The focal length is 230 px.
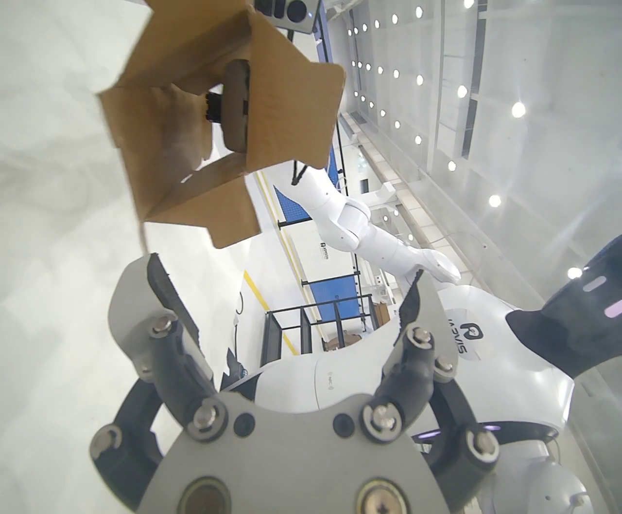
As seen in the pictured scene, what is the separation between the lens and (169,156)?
165mm

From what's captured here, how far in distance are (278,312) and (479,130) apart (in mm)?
4419

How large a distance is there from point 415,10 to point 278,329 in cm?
613.8

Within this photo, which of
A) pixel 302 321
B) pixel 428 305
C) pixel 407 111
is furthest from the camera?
pixel 407 111

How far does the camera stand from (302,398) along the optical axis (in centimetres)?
52.7

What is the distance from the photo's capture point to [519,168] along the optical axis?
323.8 cm

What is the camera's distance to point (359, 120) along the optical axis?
6614mm

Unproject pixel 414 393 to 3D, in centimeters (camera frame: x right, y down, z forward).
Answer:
(3.3, 3.7, 6.3)

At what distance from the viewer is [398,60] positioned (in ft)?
16.238

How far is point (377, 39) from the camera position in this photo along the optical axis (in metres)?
5.321

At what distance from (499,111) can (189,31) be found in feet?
16.096

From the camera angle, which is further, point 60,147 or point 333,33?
point 333,33

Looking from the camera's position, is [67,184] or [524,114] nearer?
[67,184]

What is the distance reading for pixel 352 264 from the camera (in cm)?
396.2

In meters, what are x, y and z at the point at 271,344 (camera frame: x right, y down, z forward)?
(-0.255, 0.816, 2.275)

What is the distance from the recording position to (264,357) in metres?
2.170

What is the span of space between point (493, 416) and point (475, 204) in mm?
5151
